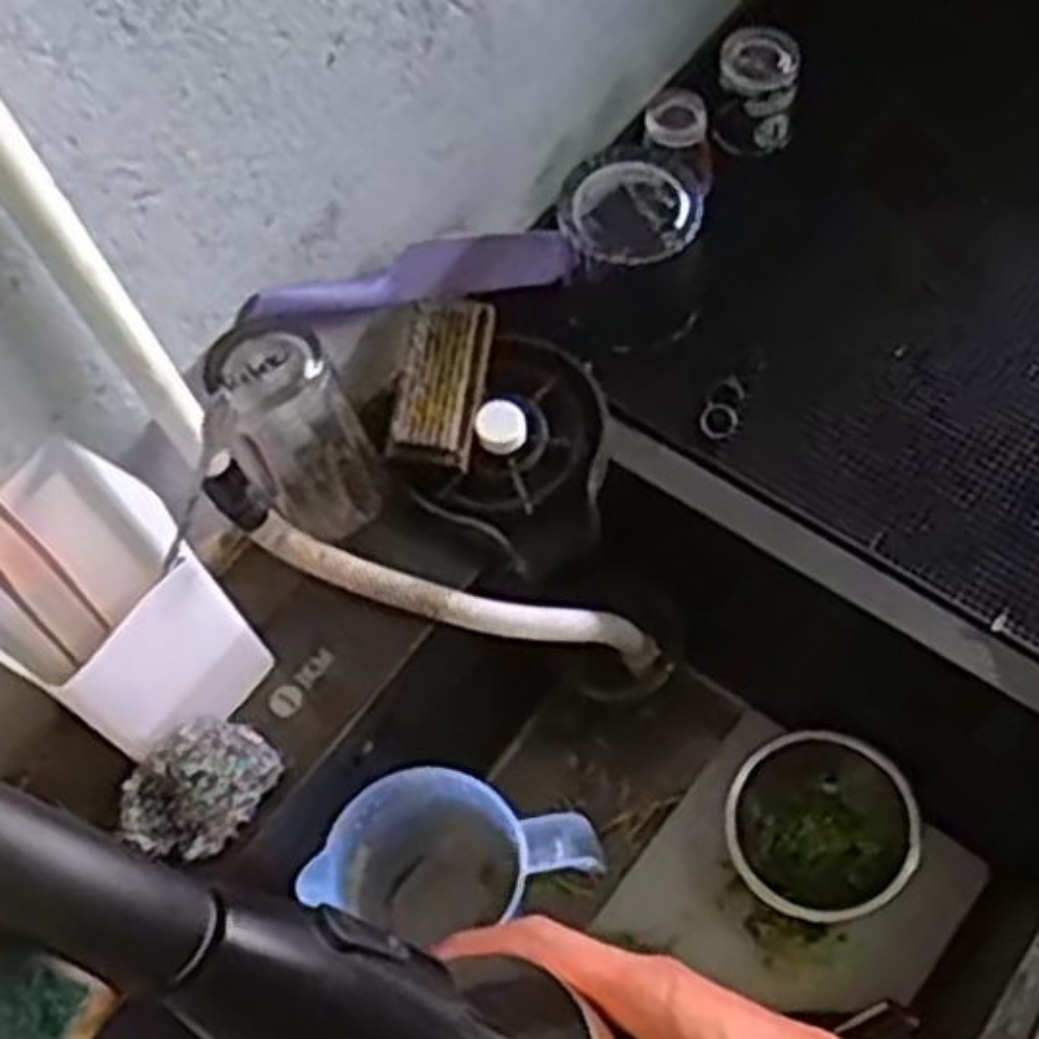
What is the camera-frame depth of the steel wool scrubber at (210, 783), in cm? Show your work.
Edge pixels: (245, 724), (149, 856)
True size across the view ≈ 8.2 cm
Size in the image = √((245 - 149)² + (856 - 724)²) = 163 px
Focal length ≈ 1300 px
Distance = focal length · true size / size in the image = 1300 · 8.2 / 163 = 65.4 cm
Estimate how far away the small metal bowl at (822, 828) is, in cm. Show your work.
Edge pixels: (723, 828), (922, 828)
True size across the view ≈ 12.8 cm
Size in the image = 922 - 723 = 199 px
Distance = focal length · true size / size in the image = 1300 · 12.8 / 199 = 83.6 cm
